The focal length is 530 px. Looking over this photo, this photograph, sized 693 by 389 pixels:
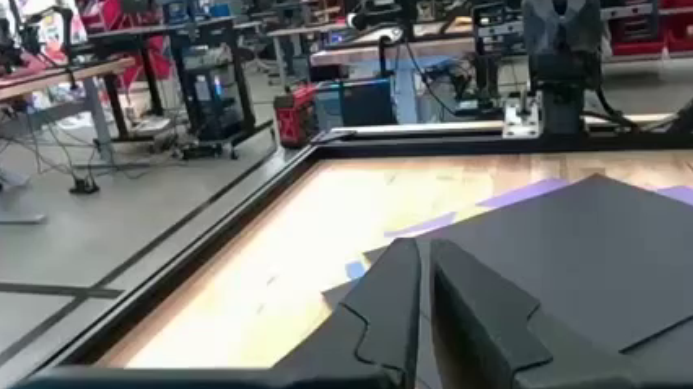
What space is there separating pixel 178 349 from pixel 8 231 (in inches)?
141.10

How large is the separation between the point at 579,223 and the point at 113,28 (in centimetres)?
485.7

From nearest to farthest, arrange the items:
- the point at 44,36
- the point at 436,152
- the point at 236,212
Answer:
1. the point at 236,212
2. the point at 436,152
3. the point at 44,36

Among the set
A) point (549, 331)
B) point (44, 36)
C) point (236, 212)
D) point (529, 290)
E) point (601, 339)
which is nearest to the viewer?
point (549, 331)

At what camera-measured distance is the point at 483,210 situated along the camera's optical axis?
23.12 inches

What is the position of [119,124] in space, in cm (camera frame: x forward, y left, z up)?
(460.4, 194.6, 60.6)

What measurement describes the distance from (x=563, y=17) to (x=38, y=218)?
374.3 centimetres

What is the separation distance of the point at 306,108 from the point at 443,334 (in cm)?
386.3

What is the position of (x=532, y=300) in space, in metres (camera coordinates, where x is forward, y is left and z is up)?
(0.076, -0.027, -0.015)

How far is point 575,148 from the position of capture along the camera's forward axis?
2.353 ft

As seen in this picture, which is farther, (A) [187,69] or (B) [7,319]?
(A) [187,69]

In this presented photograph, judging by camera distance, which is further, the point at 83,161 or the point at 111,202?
the point at 83,161

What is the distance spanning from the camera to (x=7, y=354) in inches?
85.11

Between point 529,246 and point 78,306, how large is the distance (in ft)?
7.858

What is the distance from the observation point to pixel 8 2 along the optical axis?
4.169 m

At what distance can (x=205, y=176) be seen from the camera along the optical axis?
3.916 metres

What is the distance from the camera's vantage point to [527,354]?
61 millimetres

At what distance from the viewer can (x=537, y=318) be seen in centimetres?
7.1

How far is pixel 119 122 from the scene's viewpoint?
15.081 ft

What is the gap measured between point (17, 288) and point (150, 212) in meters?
0.887

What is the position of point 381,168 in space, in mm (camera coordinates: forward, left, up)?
(774, -52, 39)

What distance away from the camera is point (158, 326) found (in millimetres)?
470
